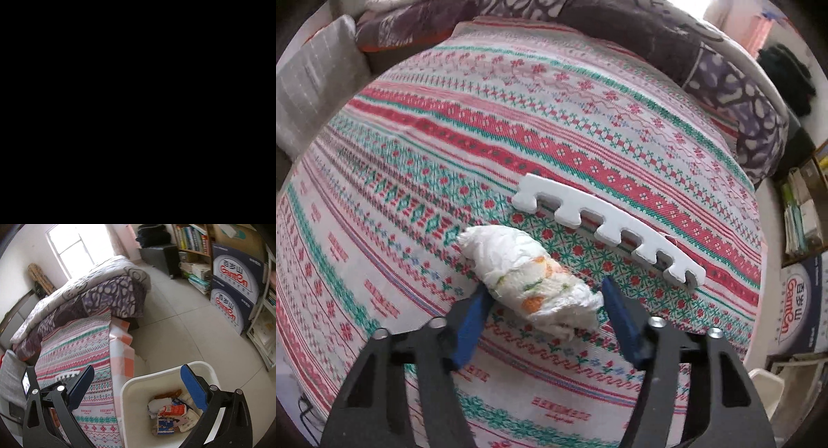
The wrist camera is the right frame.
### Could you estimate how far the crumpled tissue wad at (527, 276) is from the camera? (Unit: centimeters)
9.4

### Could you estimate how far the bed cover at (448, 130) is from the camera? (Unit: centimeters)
15.8

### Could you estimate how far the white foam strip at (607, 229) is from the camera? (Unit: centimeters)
12.6

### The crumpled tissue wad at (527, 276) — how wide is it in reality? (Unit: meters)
0.033

